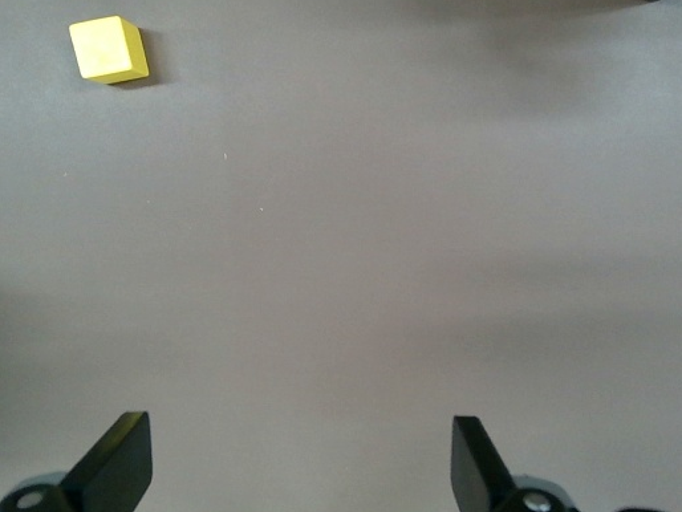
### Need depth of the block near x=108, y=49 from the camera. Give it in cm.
I'd estimate 46.9 cm.

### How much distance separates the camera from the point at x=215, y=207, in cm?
It's 55.5 cm away.

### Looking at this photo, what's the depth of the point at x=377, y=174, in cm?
Roughly 54.9 cm from the viewpoint.

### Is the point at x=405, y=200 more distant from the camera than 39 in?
no

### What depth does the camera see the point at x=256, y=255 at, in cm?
56.7 cm or so.

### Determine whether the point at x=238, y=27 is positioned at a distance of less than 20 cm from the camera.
no

